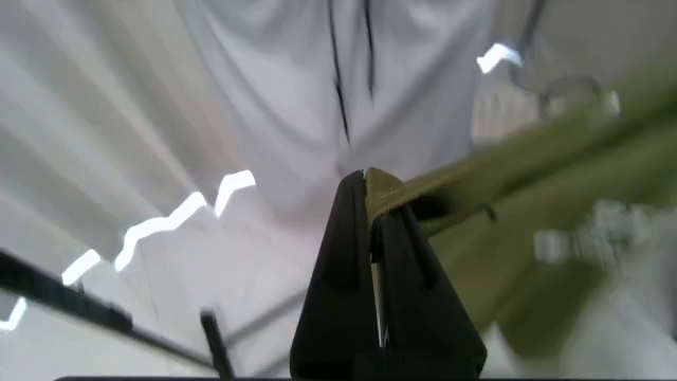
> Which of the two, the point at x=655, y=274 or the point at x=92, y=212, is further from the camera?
From the camera's viewpoint, the farther of the point at x=655, y=274 and the point at x=92, y=212 is the point at x=92, y=212.
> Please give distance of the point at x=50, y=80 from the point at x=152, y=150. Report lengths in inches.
Going straight from the point at x=50, y=80 to the point at x=152, y=150 covers 13.1 inches.
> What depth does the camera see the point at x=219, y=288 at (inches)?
The depth at the point at x=219, y=288 is 45.7 inches.
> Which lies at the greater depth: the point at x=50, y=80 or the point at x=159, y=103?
Comparing the point at x=50, y=80 with the point at x=159, y=103, the object at greater depth is the point at x=159, y=103.
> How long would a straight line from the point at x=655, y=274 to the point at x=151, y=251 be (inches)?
A string stretched from the point at x=655, y=274 to the point at x=151, y=251 would measure 64.1 inches.
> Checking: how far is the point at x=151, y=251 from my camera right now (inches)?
The point at x=151, y=251 is at a depth of 50.8 inches.
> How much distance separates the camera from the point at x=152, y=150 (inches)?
The estimated depth of the point at x=152, y=150 from the camera is 44.5 inches.
